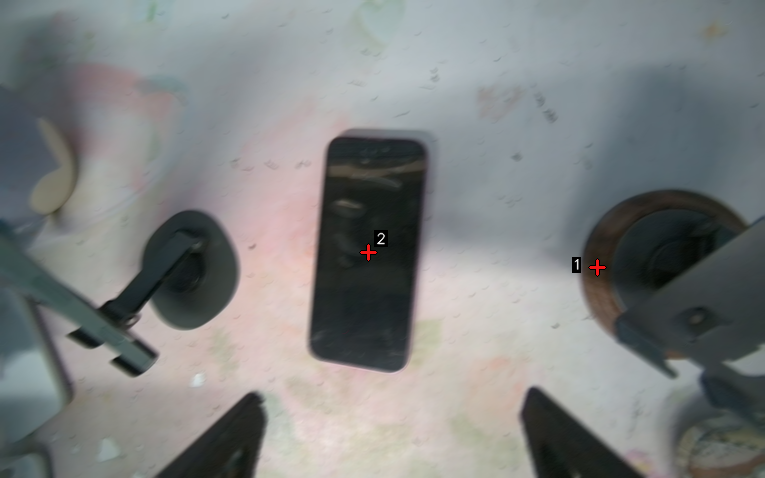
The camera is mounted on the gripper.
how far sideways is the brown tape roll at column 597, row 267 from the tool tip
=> Right: 128mm
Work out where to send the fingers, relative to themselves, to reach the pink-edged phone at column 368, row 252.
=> Left: 11mm; up: 4mm; forward: 100mm
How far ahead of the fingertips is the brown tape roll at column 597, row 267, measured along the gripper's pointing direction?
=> 78mm
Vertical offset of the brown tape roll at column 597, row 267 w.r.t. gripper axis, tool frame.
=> Up: 5mm
